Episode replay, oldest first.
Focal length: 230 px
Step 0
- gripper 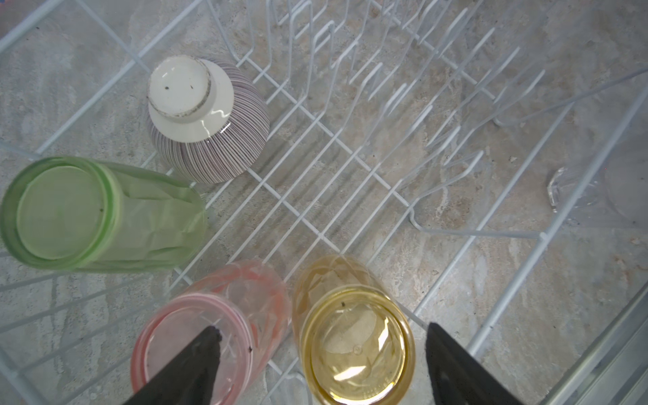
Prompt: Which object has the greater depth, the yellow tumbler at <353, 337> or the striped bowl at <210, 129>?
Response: striped bowl

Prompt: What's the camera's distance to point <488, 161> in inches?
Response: 10.2

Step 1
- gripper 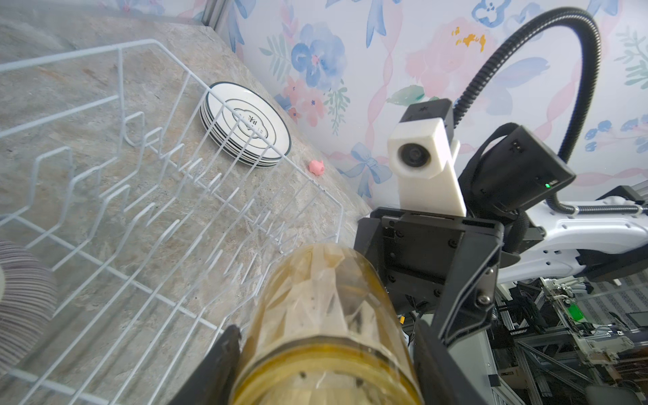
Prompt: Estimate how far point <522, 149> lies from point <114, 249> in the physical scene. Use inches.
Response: 16.0

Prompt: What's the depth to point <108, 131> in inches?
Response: 12.0

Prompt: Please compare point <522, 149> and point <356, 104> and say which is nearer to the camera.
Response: point <522, 149>

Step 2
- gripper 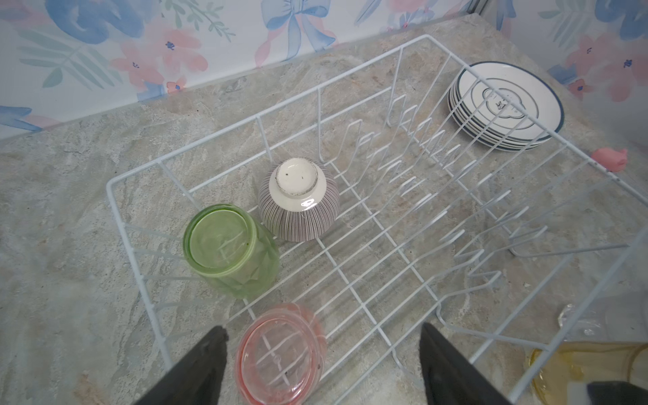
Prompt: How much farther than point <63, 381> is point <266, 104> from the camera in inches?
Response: 6.9

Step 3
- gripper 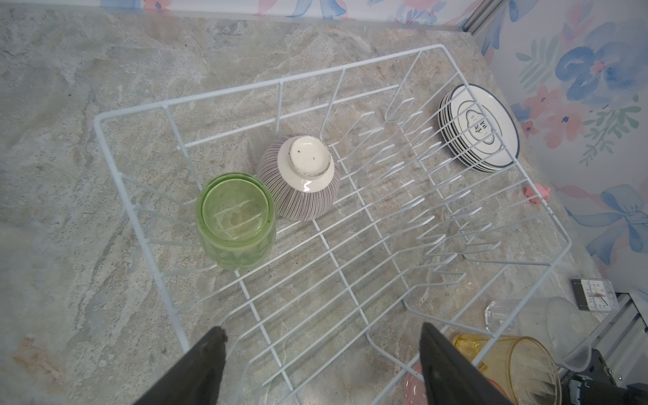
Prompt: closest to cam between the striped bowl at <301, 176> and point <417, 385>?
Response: striped bowl at <301, 176>

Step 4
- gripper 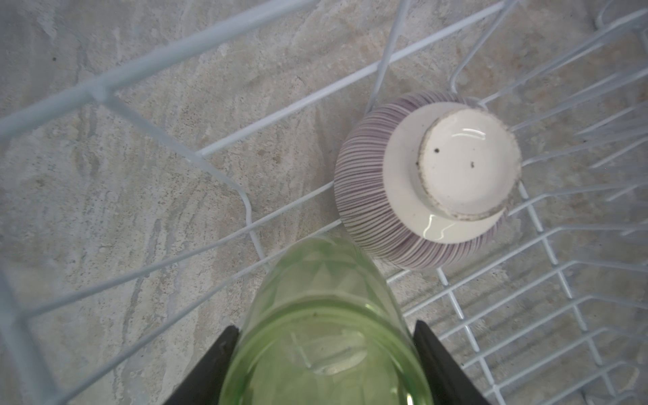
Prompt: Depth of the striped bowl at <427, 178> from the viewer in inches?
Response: 4.1

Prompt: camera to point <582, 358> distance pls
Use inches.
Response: 7.5

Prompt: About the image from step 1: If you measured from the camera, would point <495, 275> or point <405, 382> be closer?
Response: point <405, 382>

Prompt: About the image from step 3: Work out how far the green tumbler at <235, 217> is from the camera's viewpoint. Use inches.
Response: 7.4

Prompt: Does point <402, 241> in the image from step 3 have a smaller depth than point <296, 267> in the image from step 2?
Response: no

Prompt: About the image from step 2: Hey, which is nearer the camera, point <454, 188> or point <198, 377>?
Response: point <198, 377>

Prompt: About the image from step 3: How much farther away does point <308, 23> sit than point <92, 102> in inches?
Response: 6.1

